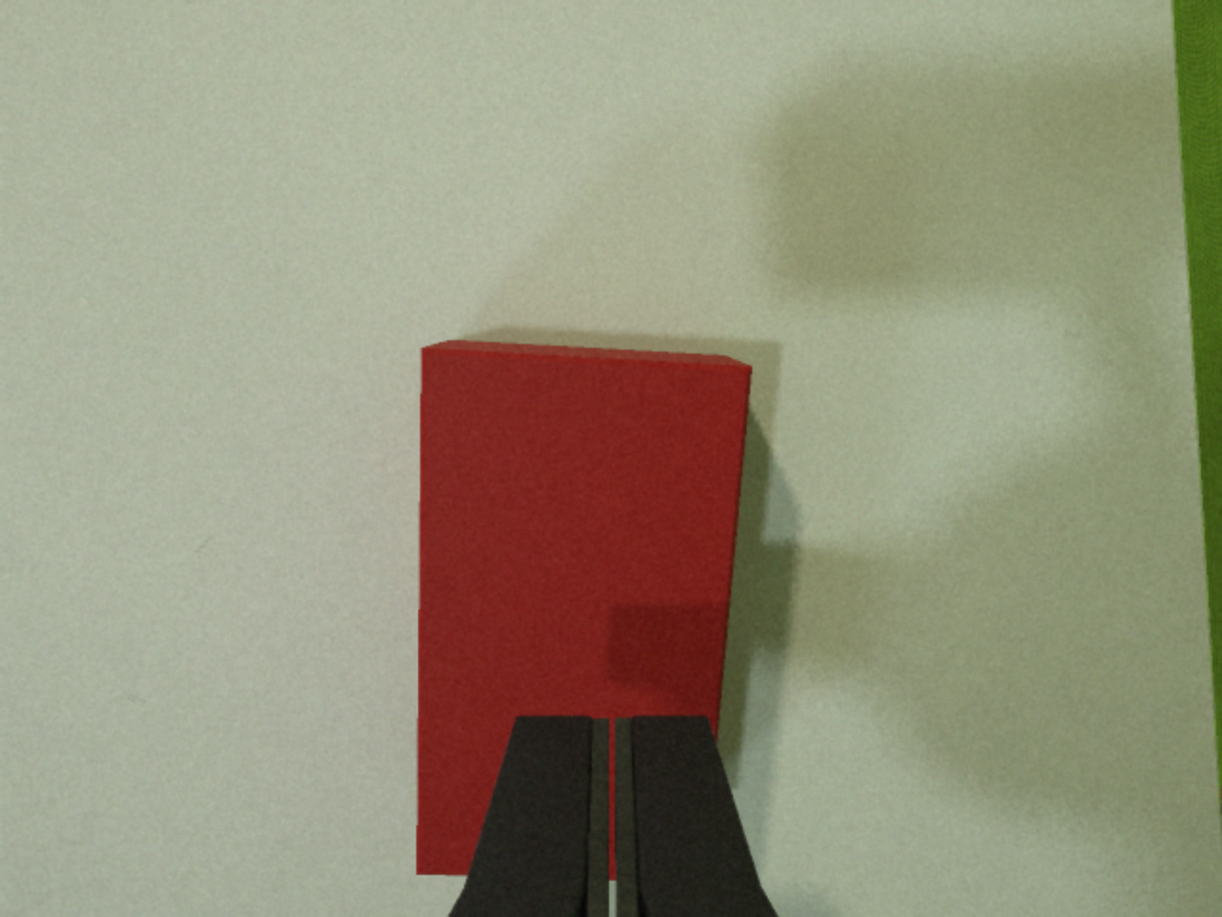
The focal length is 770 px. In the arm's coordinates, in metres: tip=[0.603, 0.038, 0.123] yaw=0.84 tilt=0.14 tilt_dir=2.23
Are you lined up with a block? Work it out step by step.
Block: pixel (566, 554)
Where the gripper would land: (607, 653)
Error right in the picture: about -0.006 m
Error up in the picture: about 0.016 m
Picture right, in the arm's axes = (cos(yaw), sin(yaw)) = (cos(0.84), sin(0.84)) = (0.667, 0.745)
Picture up, in the arm's axes = (-sin(yaw), cos(yaw)) = (-0.745, 0.667)
Move = error right * picture right + error up * picture up = -0.006 * (0.667, 0.745) + 0.016 * (-0.745, 0.667) = (-0.016, 0.006) m
Goal = tip + move = (0.603, 0.038) + (-0.016, 0.006) = (0.587, 0.044) m
Distance to move = sqrt((-0.016)^2 + 0.006^2) = 0.017 m
Lined up (within 0.02 m)? 0.017 < 0.02, so yes
